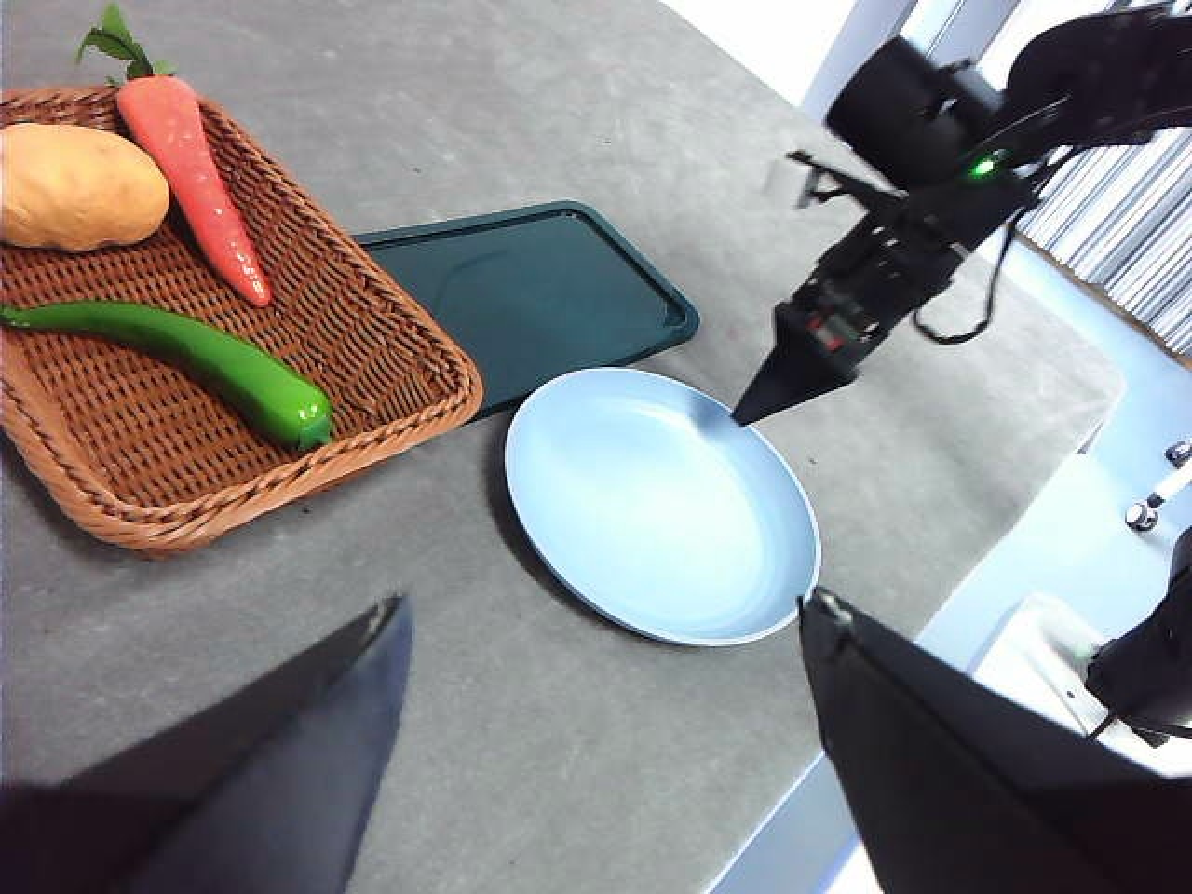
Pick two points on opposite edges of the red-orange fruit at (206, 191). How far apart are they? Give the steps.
Physical size: about 13.9 cm
Endpoints: (145, 79), (267, 303)
Size in pixels = sqrt((267 - 145)^2 + (303 - 79)^2) = 255 px
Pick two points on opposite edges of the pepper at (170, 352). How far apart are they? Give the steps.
Physical size: about 14.5 cm
Endpoints: (57, 304), (333, 422)
Size in pixels = sqrt((333 - 57)^2 + (422 - 304)^2) = 300 px
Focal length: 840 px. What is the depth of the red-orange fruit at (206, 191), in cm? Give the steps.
Distance = focal length * physical size / size in pixels = 840 * 13.9 / 255 = 45.8 cm
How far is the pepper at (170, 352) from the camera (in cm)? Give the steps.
Distance = focal length * physical size / size in pixels = 840 * 14.5 / 300 = 40.6 cm
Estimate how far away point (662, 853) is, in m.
0.373
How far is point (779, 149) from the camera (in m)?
0.953
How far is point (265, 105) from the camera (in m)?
0.638
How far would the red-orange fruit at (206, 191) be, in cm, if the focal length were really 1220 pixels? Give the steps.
Distance = focal length * physical size / size in pixels = 1220 * 13.9 / 255 = 66.5 cm
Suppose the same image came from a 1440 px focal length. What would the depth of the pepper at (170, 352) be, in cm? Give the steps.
Distance = focal length * physical size / size in pixels = 1440 * 14.5 / 300 = 69.6 cm
